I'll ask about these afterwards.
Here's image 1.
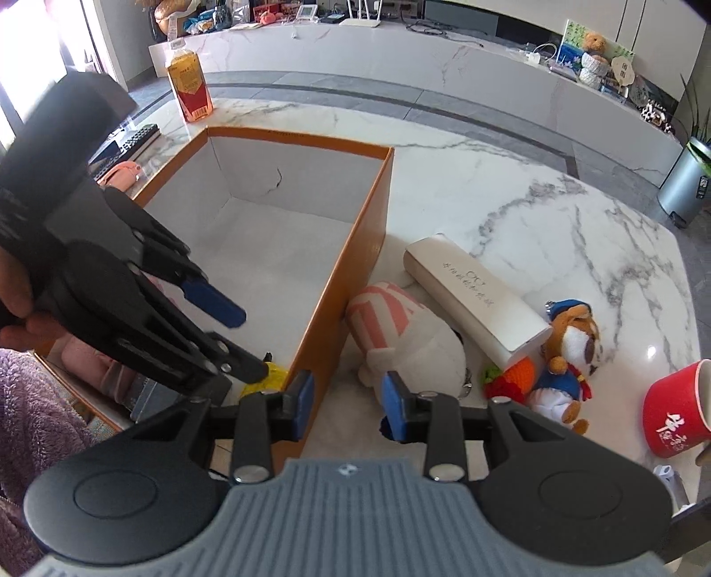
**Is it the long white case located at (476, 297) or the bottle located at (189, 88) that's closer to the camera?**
the long white case

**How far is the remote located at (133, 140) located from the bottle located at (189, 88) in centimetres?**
~14.7 cm

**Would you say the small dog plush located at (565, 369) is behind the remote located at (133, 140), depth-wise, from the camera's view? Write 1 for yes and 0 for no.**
0

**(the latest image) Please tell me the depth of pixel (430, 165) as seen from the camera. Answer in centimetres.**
~45.3 cm

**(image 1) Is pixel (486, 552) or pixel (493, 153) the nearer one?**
pixel (486, 552)

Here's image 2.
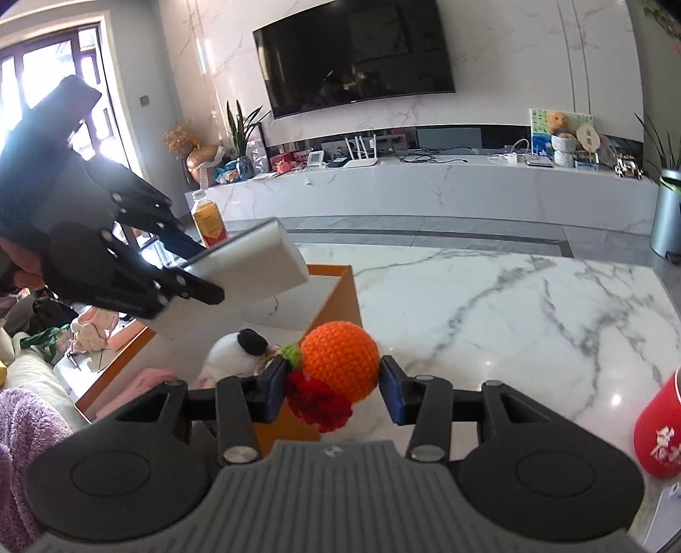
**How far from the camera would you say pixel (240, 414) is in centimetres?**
~7.4 cm

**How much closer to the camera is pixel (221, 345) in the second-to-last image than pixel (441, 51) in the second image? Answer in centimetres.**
112.4 cm

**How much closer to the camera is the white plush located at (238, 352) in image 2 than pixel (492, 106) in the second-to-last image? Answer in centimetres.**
102.4 cm

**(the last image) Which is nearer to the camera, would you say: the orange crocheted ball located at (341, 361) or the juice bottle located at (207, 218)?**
the orange crocheted ball

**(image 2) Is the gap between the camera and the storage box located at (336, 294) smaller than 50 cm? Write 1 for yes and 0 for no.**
1

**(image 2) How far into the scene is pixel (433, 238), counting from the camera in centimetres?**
~154.2 cm

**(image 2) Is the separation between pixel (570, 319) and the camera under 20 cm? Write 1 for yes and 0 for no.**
0

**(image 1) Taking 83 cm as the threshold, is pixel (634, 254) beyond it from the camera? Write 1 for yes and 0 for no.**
0

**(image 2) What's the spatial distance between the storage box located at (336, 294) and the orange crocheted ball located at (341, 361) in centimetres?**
~21.5 cm

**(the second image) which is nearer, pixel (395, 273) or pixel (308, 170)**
pixel (395, 273)

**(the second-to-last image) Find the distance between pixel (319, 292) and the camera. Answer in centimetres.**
~33.9 cm

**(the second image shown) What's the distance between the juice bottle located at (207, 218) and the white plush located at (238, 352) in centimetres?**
~48.6 cm

